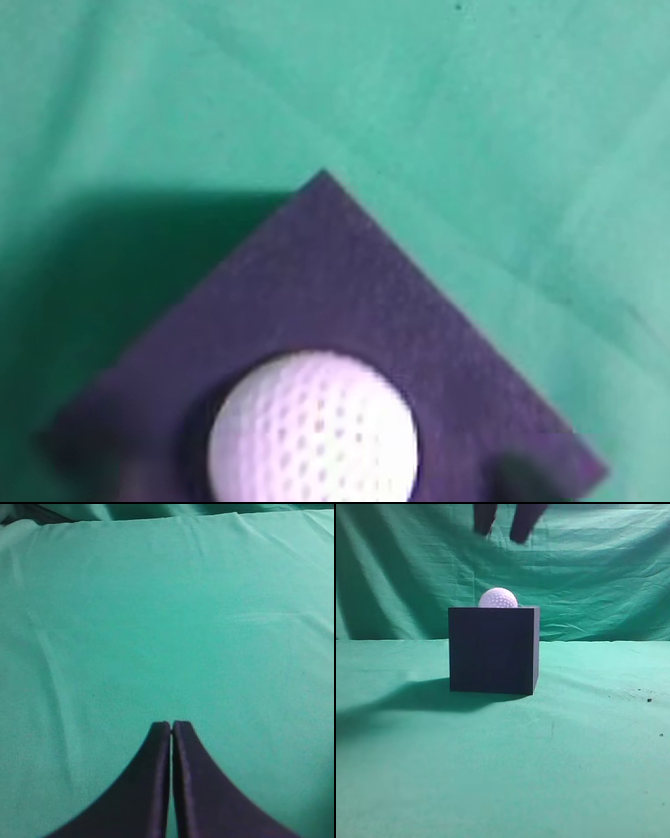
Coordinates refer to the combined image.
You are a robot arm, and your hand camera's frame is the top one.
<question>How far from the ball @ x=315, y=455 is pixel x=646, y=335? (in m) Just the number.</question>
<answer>0.128</answer>
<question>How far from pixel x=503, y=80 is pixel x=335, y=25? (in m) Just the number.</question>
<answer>0.049</answer>
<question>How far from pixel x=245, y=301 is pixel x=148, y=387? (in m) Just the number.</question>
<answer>0.026</answer>
